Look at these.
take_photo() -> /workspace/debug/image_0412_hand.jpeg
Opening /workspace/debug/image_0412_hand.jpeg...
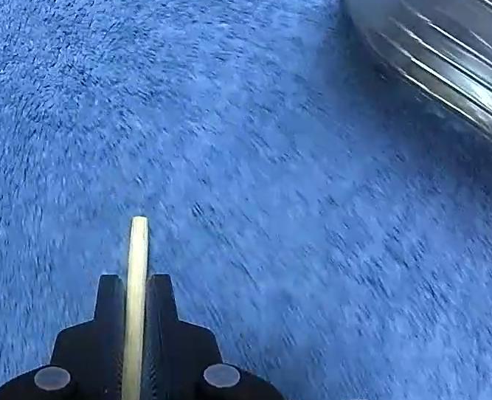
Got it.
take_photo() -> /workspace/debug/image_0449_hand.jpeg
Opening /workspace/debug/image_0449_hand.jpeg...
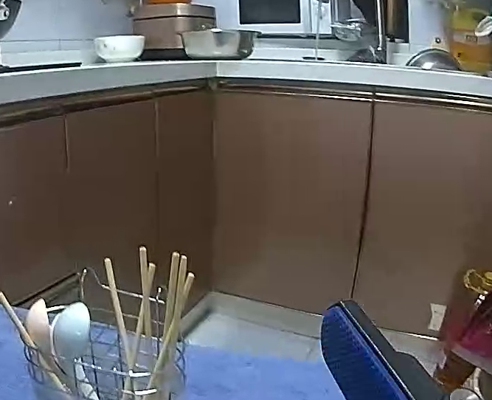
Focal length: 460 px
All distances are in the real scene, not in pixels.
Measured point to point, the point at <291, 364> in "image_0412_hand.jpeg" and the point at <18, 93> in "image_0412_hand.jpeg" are 12.0 cm apart.
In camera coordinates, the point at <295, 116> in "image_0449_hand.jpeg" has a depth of 120.0 cm.
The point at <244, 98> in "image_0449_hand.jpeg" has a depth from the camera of 123.8 cm.
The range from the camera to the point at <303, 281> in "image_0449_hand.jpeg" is 132.5 cm.
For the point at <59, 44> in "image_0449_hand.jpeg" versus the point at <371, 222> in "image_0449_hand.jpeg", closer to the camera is the point at <371, 222> in "image_0449_hand.jpeg".
